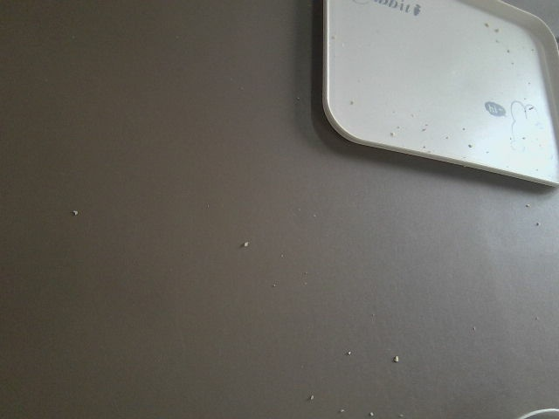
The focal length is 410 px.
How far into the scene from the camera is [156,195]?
0.910 feet

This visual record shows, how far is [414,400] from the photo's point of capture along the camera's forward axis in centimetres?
30.2

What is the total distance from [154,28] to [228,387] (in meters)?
0.27

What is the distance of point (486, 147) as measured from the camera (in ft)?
1.31

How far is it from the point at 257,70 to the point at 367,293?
0.658 feet

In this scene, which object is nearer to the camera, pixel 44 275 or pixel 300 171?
pixel 44 275

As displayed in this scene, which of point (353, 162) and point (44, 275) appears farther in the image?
point (353, 162)

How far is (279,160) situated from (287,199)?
0.03m

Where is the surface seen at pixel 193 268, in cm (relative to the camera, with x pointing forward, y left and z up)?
(27.2, 5.8, -3.8)

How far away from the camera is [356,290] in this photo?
31.1 centimetres

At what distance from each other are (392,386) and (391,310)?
55 mm

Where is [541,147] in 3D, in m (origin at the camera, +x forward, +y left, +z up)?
(0.432, -0.279, 0.069)

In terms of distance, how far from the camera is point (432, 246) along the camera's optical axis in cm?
34.8

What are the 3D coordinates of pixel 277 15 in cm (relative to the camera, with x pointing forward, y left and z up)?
(35.8, 0.2, 17.3)

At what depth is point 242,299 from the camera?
0.913 ft

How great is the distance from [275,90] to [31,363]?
25.4 centimetres

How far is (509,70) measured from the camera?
0.45 metres

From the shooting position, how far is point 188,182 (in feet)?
0.94

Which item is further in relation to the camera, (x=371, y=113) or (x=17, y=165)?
(x=371, y=113)

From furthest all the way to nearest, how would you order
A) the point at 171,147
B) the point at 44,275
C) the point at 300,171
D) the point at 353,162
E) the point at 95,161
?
1. the point at 353,162
2. the point at 300,171
3. the point at 171,147
4. the point at 95,161
5. the point at 44,275

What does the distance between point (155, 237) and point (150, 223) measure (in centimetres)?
1.1

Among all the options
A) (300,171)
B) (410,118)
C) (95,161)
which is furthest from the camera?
(410,118)

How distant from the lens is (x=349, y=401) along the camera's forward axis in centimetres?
28.5
